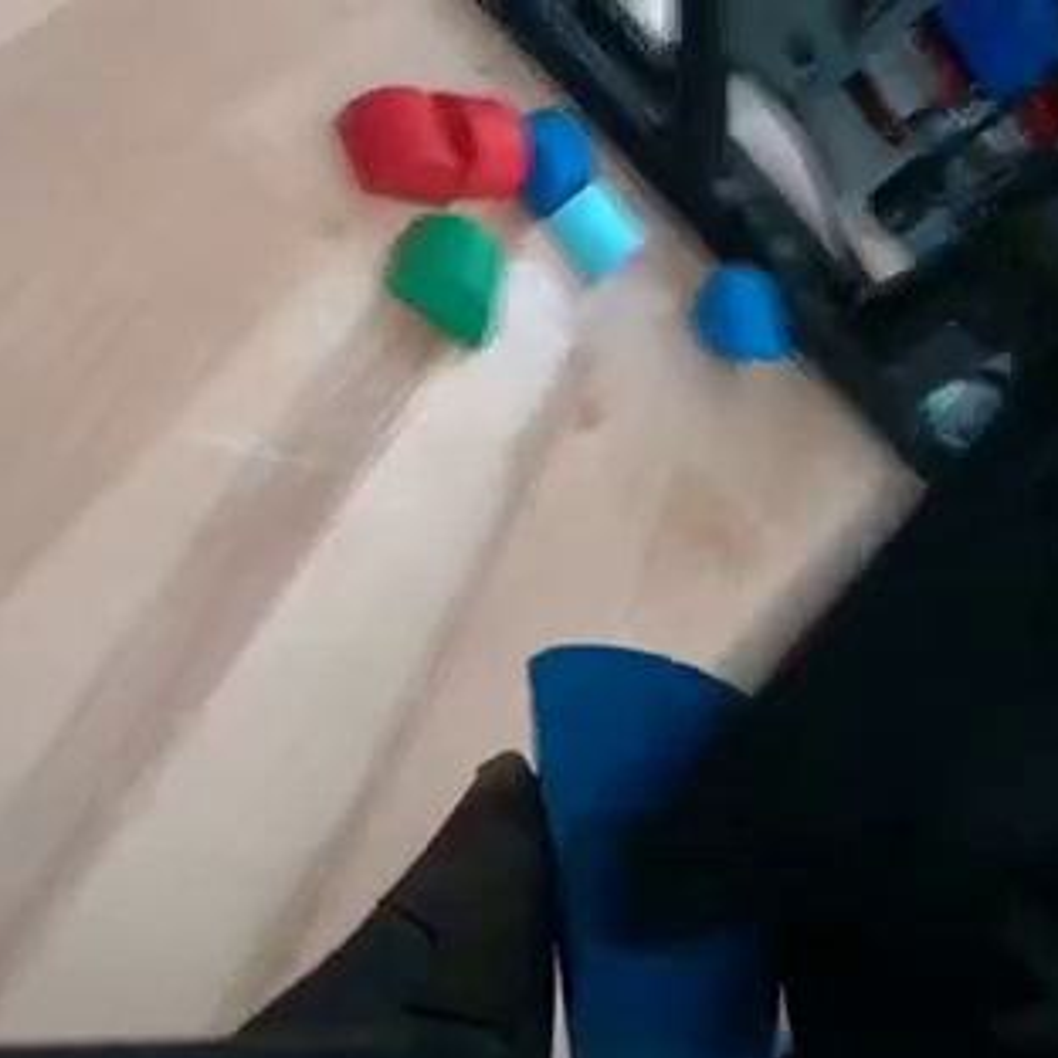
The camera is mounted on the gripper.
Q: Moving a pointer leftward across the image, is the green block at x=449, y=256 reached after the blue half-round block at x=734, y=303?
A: Yes.
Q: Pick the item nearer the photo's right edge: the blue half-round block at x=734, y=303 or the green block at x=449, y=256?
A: The blue half-round block.
